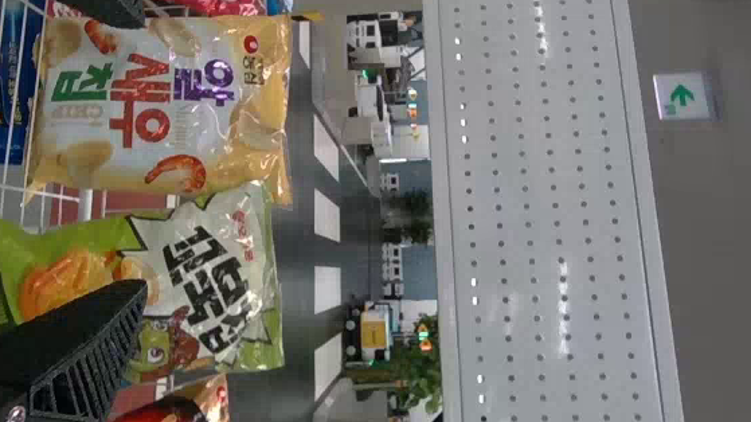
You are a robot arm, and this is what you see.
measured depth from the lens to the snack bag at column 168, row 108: 450 mm
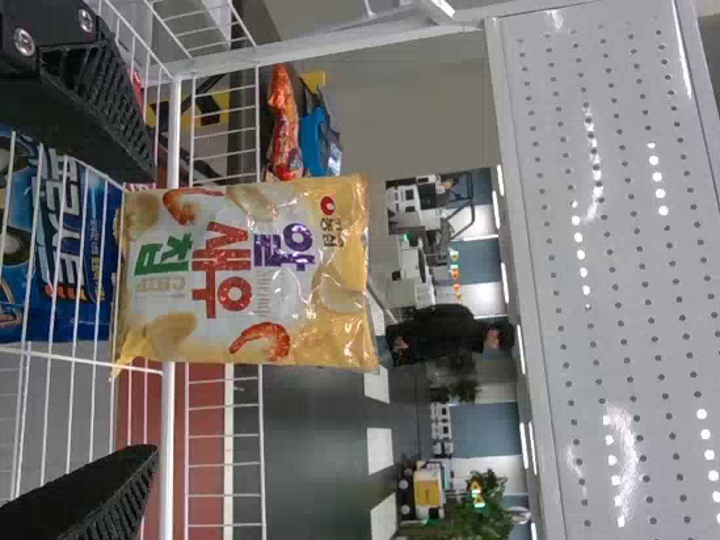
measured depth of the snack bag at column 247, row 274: 432 mm
